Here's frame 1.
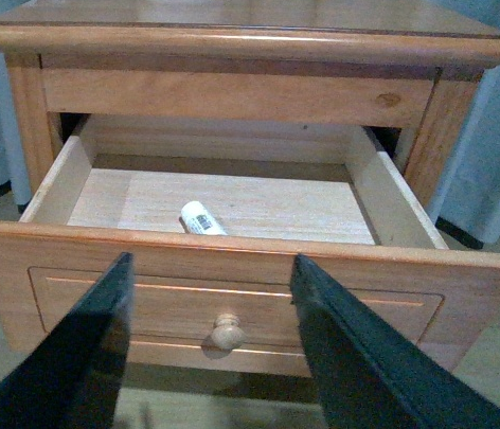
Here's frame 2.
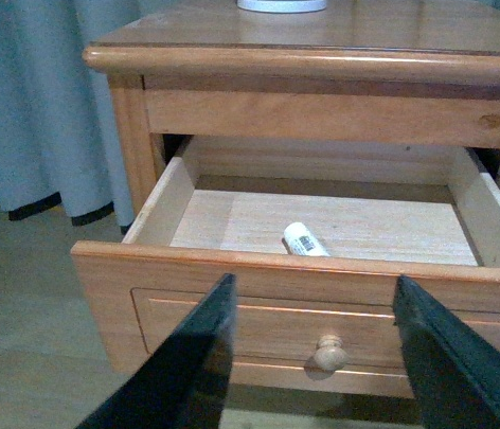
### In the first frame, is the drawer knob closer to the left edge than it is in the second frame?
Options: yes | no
yes

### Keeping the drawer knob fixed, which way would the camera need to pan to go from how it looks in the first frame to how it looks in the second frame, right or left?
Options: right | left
left

